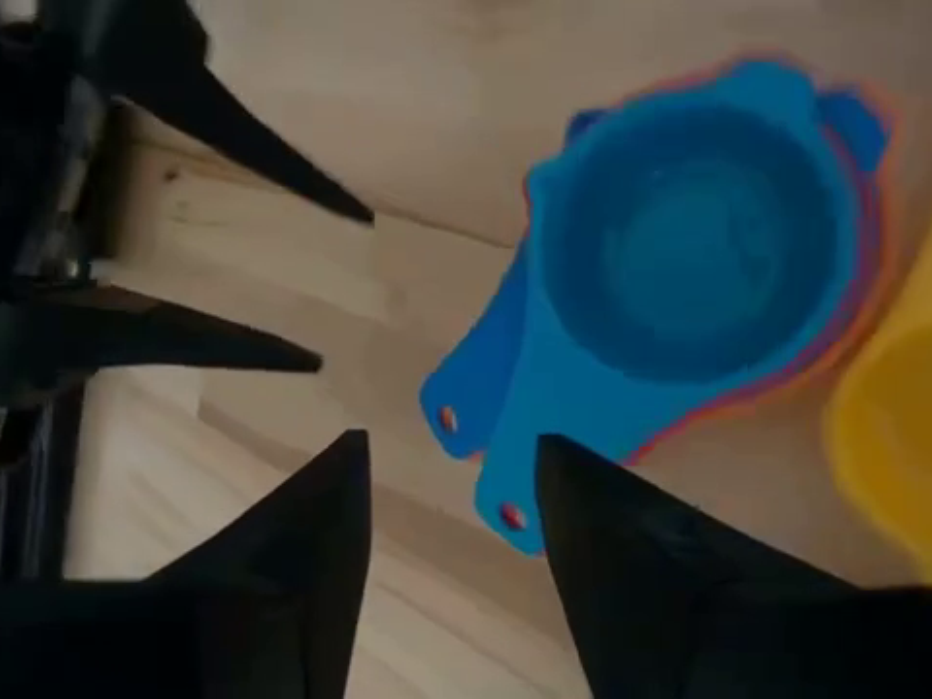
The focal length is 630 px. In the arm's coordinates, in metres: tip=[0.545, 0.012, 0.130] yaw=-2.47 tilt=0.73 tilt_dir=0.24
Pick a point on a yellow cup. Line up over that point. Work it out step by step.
Yellow cup: pixel (925, 420)
Spot straight below the gripper: (606, 419)
Offset right in the picture ≈ 0.062 m
Offset up in the picture ≈ -0.003 m
Picture right, in the arm's axes = (cos(yaw), sin(yaw)) = (cos(-2.47), sin(-2.47)) = (-0.783, -0.622)
Picture up, in the arm's axes = (-sin(yaw), cos(yaw)) = (0.622, -0.783)
Move = offset right × picture right + offset up × picture up = 0.062 × (-0.783, -0.622) + (-0.003) × (0.622, -0.783) = (-0.050, -0.036) m
New position = tip + move = (0.545, 0.012) + (-0.050, -0.036) = (0.495, -0.024) m
Length of the move = √((-0.050)² + (-0.036)²) = 0.062 m
Lined up before moving (within 0.02 m)? 0.062 ≥ 0.02, so no
